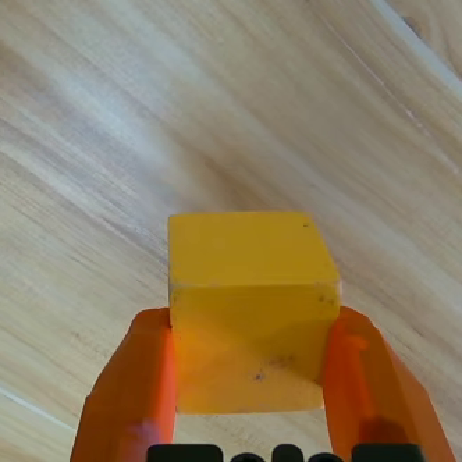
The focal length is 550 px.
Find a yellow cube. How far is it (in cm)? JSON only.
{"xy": [255, 277], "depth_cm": 12.8}
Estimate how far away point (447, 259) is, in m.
0.226
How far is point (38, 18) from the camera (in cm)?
17.9
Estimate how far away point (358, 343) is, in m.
0.121
